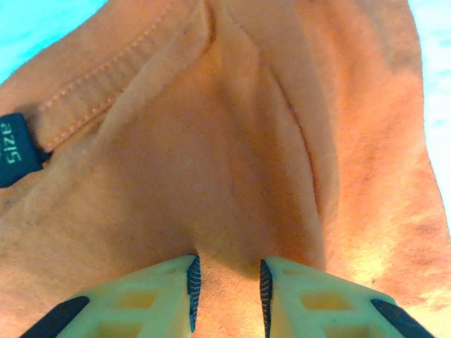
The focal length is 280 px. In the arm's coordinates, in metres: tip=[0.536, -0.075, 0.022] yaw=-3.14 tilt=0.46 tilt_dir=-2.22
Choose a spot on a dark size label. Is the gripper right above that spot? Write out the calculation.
Dark size label: pixel (14, 148)
Going straight down, the gripper lands at: (222, 257)
Offset right in the image ≈ -0.067 m
Offset up in the image ≈ 0.041 m
Image right, in the arm's axes = (cos(yaw), sin(yaw)) = (cos(-3.14), sin(-3.14)) = (-1.000, -0.002)
Image up, in the arm's axes = (-sin(yaw), cos(yaw)) = (0.002, -1.000)
Move = offset right × image right + offset up × image up = -0.067 × (-1.000, -0.002) + 0.041 × (0.002, -1.000) = (0.067, -0.041) m
Goal = tip + move = (0.536, -0.075) + (0.067, -0.041) = (0.603, -0.116) m
Distance to move = √(0.067² + (-0.041)²) = 0.079 m
Lined up (within 0.02 m)? 0.079 ≥ 0.02, so no
